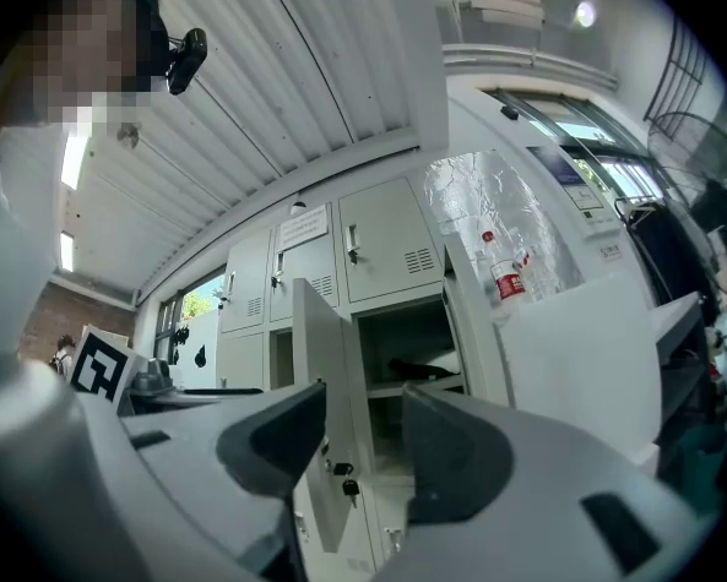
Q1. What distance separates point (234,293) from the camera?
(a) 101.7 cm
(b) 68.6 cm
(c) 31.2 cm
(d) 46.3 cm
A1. b

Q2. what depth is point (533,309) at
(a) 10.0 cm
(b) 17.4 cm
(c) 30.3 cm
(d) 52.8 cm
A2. c

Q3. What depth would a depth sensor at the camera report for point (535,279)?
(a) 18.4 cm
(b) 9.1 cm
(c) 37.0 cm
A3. c

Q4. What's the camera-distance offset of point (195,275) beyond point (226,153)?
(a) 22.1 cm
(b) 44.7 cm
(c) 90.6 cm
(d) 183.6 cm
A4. c

